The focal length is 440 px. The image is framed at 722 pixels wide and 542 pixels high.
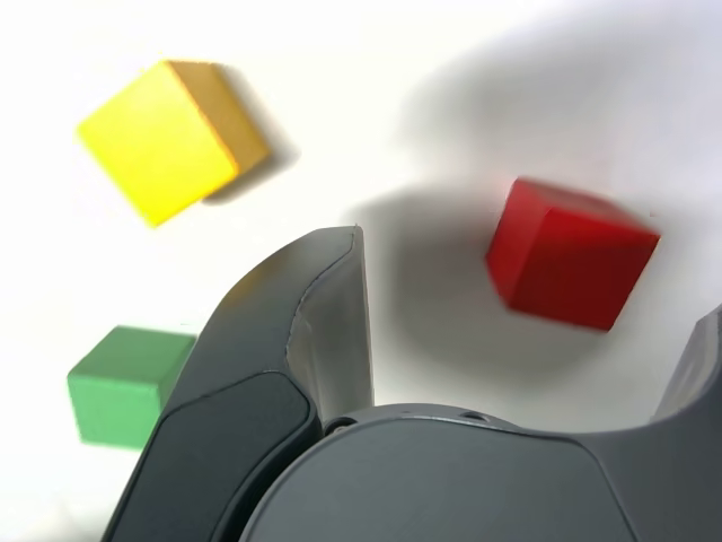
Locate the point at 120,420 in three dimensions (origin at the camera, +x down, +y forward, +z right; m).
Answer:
(0.065, 0.191, -0.104)

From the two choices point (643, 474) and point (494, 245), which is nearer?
point (643, 474)

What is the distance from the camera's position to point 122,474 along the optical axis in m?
0.268

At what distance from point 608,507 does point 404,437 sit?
25mm

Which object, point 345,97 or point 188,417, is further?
point 345,97

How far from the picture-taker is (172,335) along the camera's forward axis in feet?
0.709

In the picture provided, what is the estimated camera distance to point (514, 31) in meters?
0.154

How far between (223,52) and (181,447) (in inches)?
5.82

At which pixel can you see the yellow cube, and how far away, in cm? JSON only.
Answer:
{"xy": [173, 138], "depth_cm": 13.8}

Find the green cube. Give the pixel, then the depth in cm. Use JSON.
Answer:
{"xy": [121, 383], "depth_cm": 18.4}

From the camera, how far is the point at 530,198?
0.155 m

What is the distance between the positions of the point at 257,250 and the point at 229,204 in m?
0.023

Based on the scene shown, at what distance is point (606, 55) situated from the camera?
0.510 feet

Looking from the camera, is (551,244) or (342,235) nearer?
(342,235)

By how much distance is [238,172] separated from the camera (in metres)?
0.143

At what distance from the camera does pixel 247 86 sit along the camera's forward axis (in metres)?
0.168

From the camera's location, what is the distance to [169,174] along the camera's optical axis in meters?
0.143

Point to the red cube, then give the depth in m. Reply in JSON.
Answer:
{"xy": [570, 254], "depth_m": 0.146}

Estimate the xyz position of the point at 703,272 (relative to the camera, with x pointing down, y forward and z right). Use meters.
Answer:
(0.000, 0.187, 0.149)

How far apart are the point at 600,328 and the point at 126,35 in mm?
204
